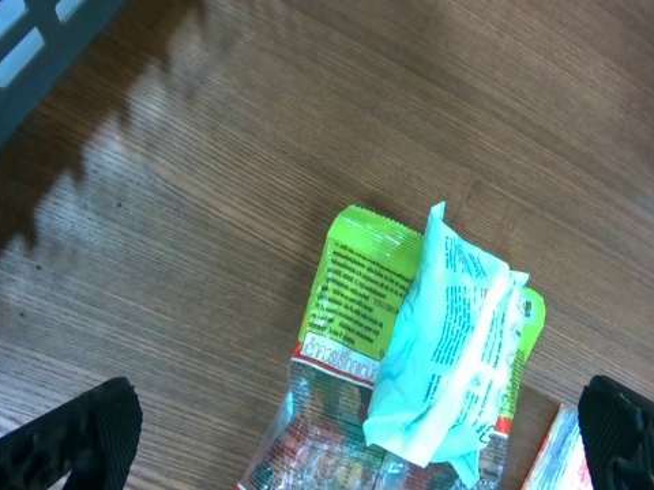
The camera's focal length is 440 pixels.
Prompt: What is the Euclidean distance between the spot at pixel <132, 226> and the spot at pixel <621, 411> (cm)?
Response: about 21.9 centimeters

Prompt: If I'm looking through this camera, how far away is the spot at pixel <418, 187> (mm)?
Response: about 266 millimeters

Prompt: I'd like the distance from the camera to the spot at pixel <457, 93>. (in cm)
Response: about 28.4 centimeters

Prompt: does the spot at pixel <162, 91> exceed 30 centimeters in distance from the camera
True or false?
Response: false

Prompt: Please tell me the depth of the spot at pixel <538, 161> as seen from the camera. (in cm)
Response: about 28.8 centimeters

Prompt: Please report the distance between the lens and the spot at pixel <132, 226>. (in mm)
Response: about 229 millimeters

